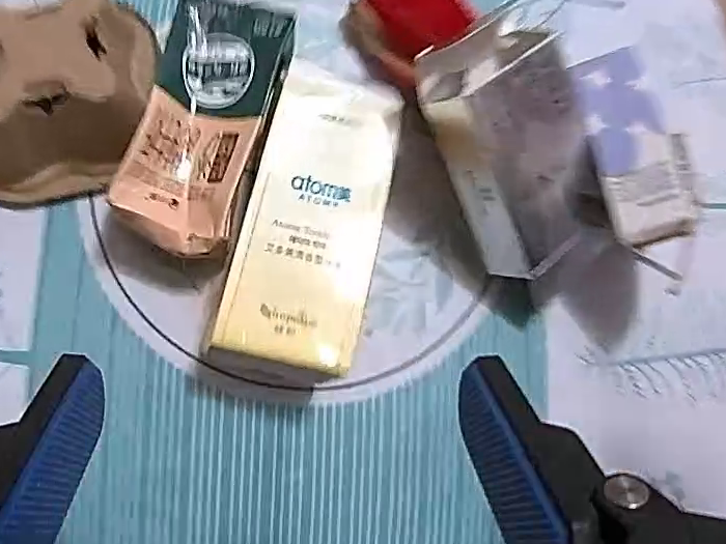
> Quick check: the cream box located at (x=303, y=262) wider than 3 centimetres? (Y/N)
Y
